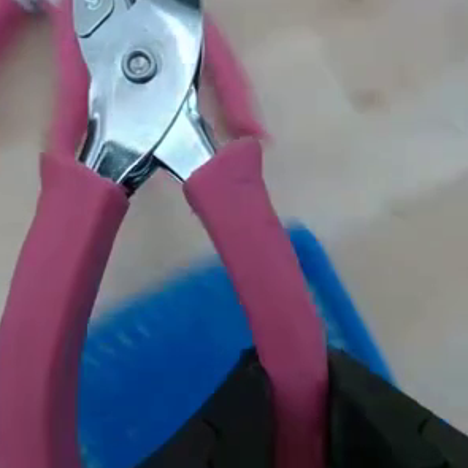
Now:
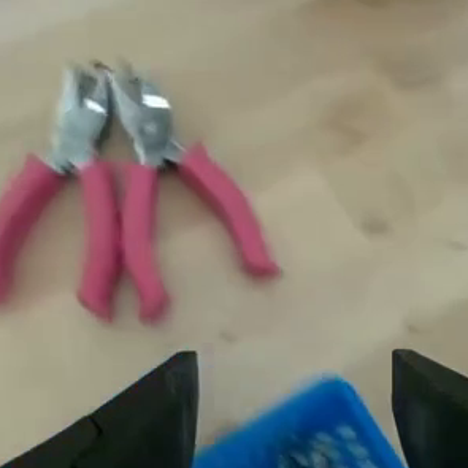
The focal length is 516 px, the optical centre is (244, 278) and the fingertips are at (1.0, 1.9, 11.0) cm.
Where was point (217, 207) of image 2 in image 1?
[206, 65]
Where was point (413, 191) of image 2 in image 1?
[408, 65]
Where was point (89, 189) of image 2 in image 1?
[59, 30]
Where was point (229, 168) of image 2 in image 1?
[219, 23]
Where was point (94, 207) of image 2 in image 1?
[67, 50]
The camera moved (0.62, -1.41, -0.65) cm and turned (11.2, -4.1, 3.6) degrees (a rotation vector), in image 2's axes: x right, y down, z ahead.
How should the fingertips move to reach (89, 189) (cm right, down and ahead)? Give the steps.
In image 1: (59, 30)
Lens distortion: small, but the point shifts too little to triangulate reliably
Estimated depth: about 23.3 cm
Right of the camera = (x - centre x) * depth / focal length = (89 - 244) * 23.3 / 516 = -7.0 cm
Down from the camera = (y - centre y) * depth / focal length = (189 - 278) * 23.3 / 516 = -4.0 cm
Offset = (right, down, depth) - fingertips = (-7.0, -4.0, 23.3) - (1.0, 1.9, 11.0) = (-8.0, -5.9, 12.3) cm
Between the fingers? no
